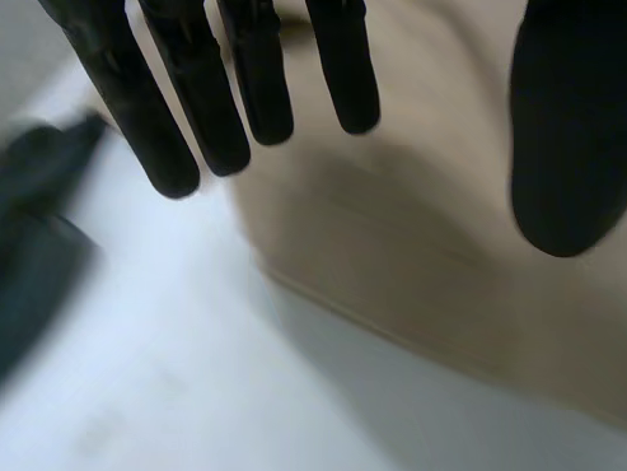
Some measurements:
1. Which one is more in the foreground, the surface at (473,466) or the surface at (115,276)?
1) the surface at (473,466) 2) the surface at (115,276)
1
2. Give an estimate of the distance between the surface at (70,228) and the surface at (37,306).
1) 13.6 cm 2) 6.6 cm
2
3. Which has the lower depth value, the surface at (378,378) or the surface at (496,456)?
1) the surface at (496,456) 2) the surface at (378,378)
1
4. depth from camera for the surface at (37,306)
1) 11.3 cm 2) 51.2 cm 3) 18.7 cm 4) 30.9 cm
4
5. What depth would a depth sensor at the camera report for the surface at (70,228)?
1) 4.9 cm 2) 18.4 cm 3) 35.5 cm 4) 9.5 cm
3
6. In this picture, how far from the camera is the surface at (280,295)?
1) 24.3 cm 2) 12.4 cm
1
